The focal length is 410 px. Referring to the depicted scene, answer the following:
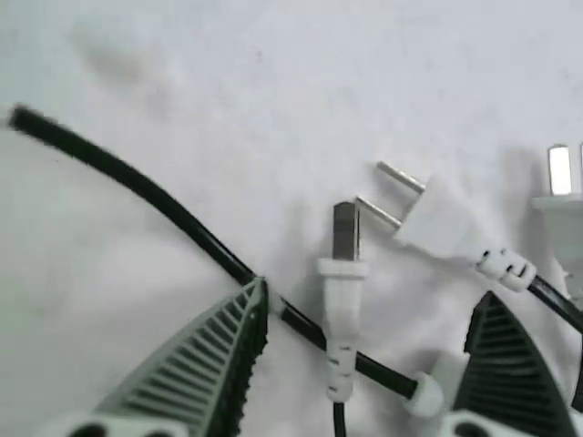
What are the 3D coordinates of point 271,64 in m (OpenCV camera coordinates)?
(-0.007, -0.053, 0.140)

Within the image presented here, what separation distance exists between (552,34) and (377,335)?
0.125 metres

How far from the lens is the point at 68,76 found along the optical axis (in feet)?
0.447

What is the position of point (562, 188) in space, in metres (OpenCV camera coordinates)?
(0.089, -0.010, 0.136)

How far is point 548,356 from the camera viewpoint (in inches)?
5.76

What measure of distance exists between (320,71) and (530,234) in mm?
93

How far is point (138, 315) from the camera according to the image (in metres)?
0.135

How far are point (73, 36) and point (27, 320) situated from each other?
0.306ft

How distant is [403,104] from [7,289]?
5.64 inches

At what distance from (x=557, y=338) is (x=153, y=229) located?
146 mm

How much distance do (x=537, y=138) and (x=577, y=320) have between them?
63mm

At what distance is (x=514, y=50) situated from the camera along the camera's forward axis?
5.77 inches

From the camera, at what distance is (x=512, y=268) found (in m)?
0.134

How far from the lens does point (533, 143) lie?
0.476ft

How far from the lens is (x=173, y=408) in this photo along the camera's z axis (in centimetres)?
8.1

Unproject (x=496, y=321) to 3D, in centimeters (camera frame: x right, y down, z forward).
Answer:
(5.0, 2.5, 10.0)

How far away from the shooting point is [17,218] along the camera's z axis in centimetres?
13.2

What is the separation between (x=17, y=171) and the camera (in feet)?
0.437
